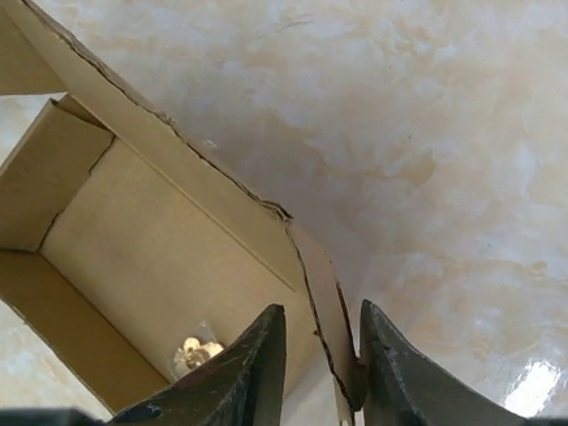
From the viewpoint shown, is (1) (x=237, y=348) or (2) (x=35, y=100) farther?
(2) (x=35, y=100)

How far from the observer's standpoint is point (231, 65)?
1.007ft

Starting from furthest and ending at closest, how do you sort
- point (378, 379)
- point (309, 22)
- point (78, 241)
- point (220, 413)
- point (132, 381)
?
point (78, 241)
point (309, 22)
point (132, 381)
point (378, 379)
point (220, 413)

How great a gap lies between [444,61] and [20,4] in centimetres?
19.5

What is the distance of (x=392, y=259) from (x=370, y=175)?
0.154 feet

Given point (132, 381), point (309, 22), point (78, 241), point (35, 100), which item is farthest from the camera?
point (35, 100)

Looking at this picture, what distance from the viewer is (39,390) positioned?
31.1 centimetres

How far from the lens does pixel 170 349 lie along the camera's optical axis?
0.954ft

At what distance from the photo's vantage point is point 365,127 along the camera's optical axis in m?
0.28

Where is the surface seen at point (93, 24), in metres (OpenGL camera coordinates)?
(-0.118, 0.118, -0.339)

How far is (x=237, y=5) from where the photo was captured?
0.31m

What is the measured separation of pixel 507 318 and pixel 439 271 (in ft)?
0.13

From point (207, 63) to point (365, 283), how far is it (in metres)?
0.16

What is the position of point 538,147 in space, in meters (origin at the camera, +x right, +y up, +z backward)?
(0.130, 0.033, -0.250)

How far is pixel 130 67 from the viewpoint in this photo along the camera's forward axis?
0.33 m

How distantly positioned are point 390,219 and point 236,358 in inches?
7.14

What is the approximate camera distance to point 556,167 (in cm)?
24.6

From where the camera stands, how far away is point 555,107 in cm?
25.1

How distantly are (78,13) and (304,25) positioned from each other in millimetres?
149

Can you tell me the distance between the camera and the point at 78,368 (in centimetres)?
25.7

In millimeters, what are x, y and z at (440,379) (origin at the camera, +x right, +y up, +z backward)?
(28, -30, -87)

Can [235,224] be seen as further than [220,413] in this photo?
Yes

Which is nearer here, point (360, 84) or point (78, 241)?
point (360, 84)
